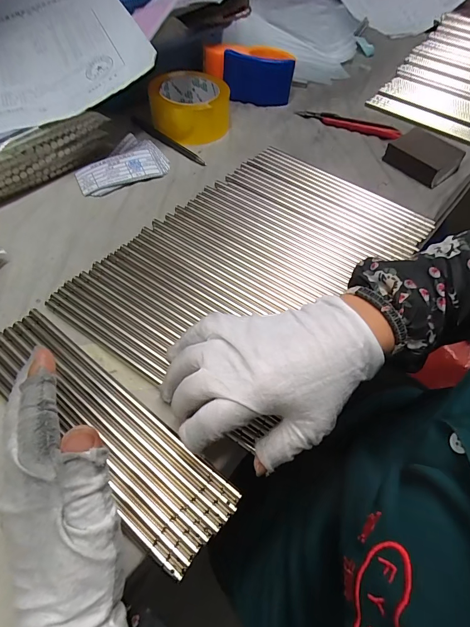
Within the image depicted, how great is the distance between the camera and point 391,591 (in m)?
0.139

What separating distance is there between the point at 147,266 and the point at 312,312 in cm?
17.4

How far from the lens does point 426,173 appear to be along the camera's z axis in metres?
0.426

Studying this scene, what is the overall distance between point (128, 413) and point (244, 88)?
49.8cm

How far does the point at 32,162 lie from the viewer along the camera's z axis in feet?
1.207

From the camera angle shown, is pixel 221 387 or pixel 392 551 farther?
pixel 221 387

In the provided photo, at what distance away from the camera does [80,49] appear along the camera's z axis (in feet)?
1.310

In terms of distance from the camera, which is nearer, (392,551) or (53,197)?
(392,551)

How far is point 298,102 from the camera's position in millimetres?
531

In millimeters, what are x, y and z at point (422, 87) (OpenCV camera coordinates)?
(315, -379, 566)

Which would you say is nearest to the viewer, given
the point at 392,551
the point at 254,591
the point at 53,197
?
the point at 392,551

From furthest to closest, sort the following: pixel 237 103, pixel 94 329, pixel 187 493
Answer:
pixel 237 103 → pixel 94 329 → pixel 187 493

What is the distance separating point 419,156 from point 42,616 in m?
0.538

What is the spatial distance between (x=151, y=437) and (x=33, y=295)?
0.572 feet

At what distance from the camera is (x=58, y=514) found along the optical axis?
0.158 m

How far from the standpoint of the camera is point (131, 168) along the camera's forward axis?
40.2cm

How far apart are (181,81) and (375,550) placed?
21.66 inches

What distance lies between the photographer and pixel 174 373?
23.3 cm

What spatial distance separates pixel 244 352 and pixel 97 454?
0.100 meters

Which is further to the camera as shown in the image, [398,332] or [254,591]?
[254,591]

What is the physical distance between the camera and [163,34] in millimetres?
444

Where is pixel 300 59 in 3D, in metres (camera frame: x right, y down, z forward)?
(0.112, -0.434, 0.577)

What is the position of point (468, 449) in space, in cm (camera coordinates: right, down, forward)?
(11.1, 6.5, 16.1)
